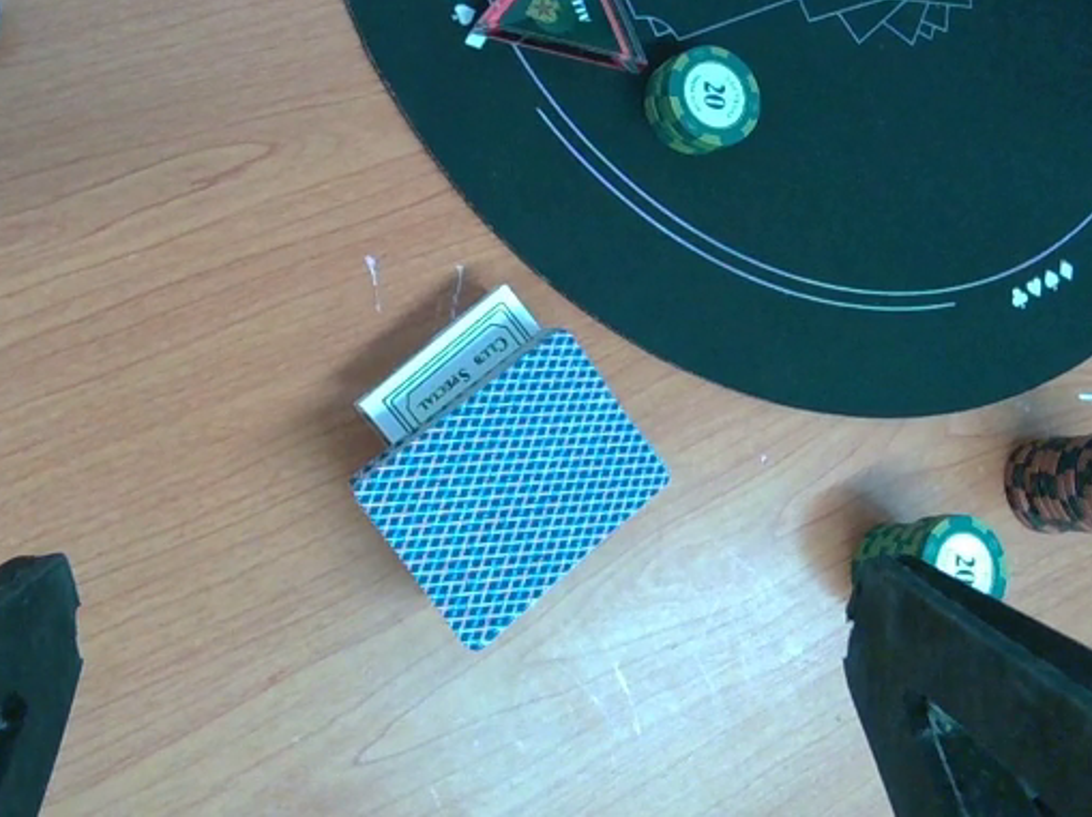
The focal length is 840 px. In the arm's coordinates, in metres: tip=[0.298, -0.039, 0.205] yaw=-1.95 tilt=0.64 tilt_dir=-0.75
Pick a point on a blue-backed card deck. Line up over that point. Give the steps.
Blue-backed card deck: pixel (500, 494)
Spot straight below the gripper: (309, 498)
Error right in the image ≈ 0.056 m
Error up in the image ≈ 0.003 m
Image right, in the arm's axes = (cos(yaw), sin(yaw)) = (cos(-1.95), sin(-1.95)) = (-0.370, -0.929)
Image up, in the arm's axes = (-sin(yaw), cos(yaw)) = (0.929, -0.370)
Move = error right · image right + error up · image up = 0.056 · (-0.370, -0.929) + 0.003 · (0.929, -0.370) = (-0.018, -0.053) m
Goal = tip + move = (0.298, -0.039) + (-0.018, -0.053) = (0.280, -0.092) m
Distance to move = √((-0.018)² + (-0.053)²) = 0.056 m
Lined up before the move (within 0.02 m)? 0.056 ≥ 0.02, so no
